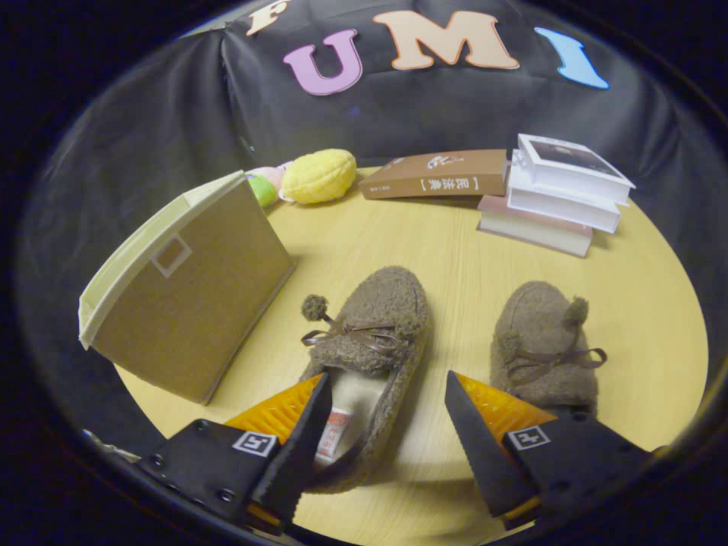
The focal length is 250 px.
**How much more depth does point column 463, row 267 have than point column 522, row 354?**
Something like 16.8 centimeters.

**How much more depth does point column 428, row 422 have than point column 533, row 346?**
Something like 4.8 centimeters.

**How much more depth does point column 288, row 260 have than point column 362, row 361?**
Something like 20.9 centimeters.

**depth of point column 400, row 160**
Close to 52.9 centimeters.

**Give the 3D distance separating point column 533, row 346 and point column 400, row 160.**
It comes to 54.2 centimeters.

